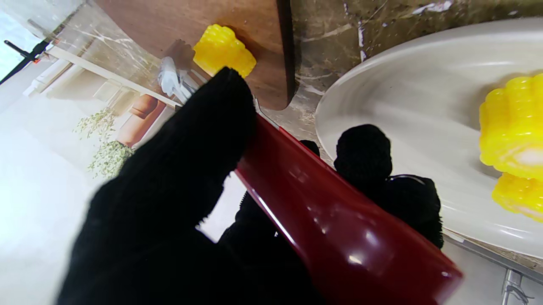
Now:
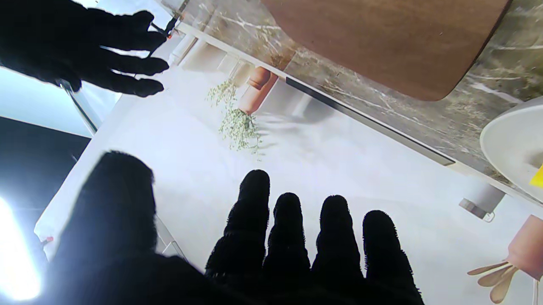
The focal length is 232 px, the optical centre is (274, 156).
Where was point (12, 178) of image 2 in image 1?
out of view
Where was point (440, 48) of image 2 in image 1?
[254, 42]
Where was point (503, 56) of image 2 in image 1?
[309, 50]
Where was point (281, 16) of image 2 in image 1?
[118, 19]
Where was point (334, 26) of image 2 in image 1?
[166, 27]
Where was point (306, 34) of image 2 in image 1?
[151, 42]
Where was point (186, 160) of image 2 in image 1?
[36, 208]
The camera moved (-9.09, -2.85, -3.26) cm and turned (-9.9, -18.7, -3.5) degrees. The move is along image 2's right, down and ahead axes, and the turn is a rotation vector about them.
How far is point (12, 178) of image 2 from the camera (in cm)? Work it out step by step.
In image 1: out of view, so can't triangulate
Depth ≈ 235.3 cm
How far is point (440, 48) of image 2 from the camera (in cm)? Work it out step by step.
In image 1: (254, 42)
Lens distortion: small
With the camera's turn undone = (254, 42) rotated by (9.9, 18.7, 3.5) degrees = (343, -17)
Parallax in x = 343 − 440 = -97 px
Pixels from centre = 343 − 274 = 69 px
Depth = (focal length × move right − pixels from centre × move ahead) ÷ parallax = (232 × (-9.09) − 69 × (-3.26)) ÷ (-97) = (-2108.88 − (-224.94)) ÷ (-97) = -1883.94 ÷ (-97) = 19.4 cm
